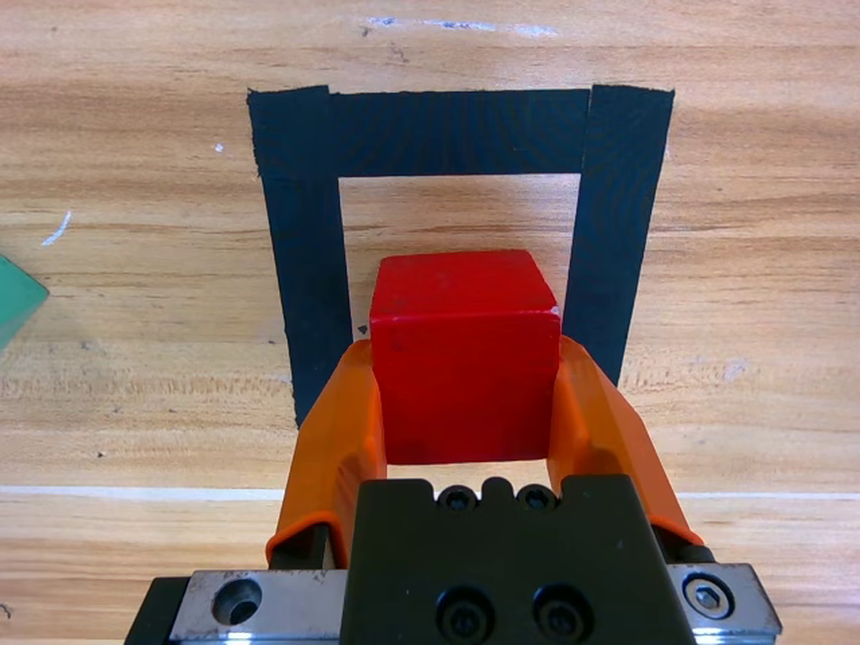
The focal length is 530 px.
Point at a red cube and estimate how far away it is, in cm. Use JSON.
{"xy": [464, 323], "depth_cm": 10.7}
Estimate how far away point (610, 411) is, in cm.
10.2
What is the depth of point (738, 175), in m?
0.134
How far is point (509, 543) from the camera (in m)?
0.070
